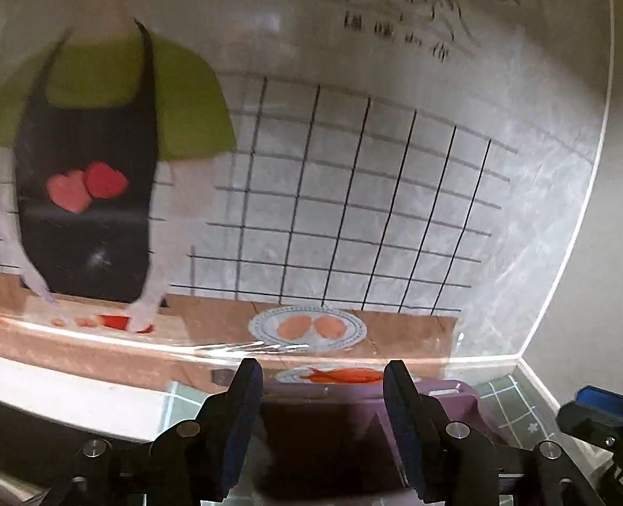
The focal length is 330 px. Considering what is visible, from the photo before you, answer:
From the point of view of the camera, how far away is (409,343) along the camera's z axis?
340 millimetres

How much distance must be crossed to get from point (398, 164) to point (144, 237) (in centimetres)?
22.6

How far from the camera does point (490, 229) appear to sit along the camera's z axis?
0.298 meters

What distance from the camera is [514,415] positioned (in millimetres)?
320

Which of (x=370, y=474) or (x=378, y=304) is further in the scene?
(x=378, y=304)

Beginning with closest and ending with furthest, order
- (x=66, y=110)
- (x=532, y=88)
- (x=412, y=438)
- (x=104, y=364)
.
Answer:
1. (x=412, y=438)
2. (x=66, y=110)
3. (x=532, y=88)
4. (x=104, y=364)

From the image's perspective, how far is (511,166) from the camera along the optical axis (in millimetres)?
273

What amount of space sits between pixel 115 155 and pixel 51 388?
264 millimetres

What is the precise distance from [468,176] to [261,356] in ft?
0.882

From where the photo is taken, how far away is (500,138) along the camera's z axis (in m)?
0.260

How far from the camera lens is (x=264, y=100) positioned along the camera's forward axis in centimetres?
22.8

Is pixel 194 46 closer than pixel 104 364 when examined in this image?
Yes

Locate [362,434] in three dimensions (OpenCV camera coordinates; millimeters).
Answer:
(36, 130, 207)

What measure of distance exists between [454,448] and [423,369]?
31.2 centimetres

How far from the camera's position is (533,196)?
0.289 m

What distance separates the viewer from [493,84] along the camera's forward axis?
9.37 inches

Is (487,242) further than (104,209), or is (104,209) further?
(487,242)

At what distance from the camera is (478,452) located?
6.0 centimetres

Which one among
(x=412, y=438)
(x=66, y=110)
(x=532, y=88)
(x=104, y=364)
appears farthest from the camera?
(x=104, y=364)

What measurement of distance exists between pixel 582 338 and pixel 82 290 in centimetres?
56.2

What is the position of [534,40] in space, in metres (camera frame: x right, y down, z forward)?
(0.220, -0.223, 0.219)

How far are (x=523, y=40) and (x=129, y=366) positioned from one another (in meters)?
0.523

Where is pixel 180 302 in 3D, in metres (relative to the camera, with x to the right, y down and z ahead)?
(-0.123, 0.044, 0.285)
